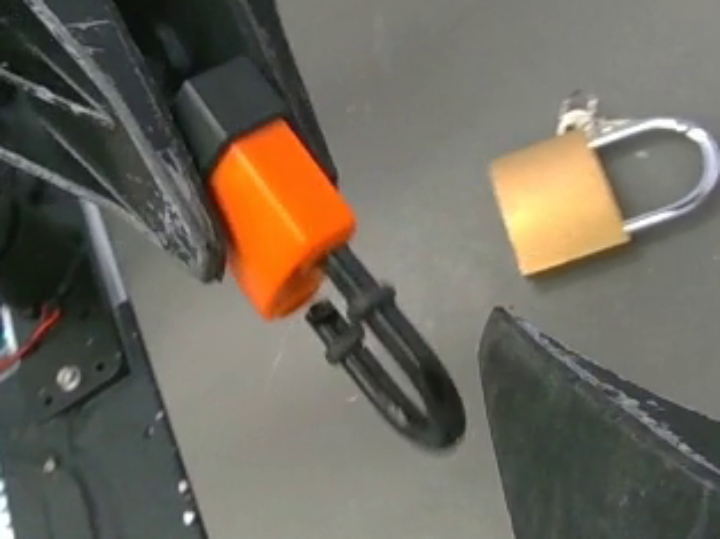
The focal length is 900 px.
real length of the brass lock?
about 102 mm

